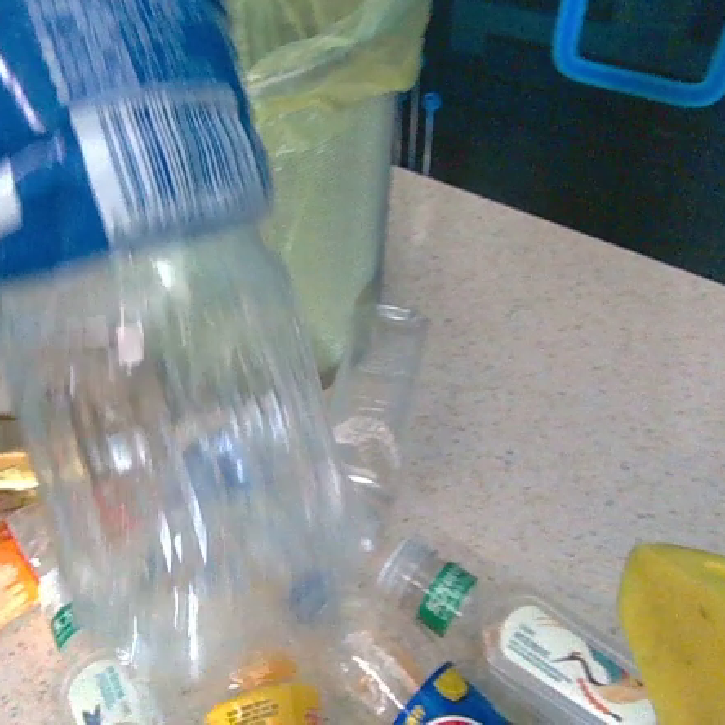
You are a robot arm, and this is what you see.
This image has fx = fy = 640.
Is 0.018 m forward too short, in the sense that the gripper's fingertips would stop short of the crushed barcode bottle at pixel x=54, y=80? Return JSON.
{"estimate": true}
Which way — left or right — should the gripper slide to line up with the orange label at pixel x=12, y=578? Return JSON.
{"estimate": "left"}
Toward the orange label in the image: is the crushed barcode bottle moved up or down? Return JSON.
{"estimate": "down"}
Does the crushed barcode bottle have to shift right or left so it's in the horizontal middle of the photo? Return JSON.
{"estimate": "right"}
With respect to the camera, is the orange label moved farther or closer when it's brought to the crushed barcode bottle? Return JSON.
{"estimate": "closer"}
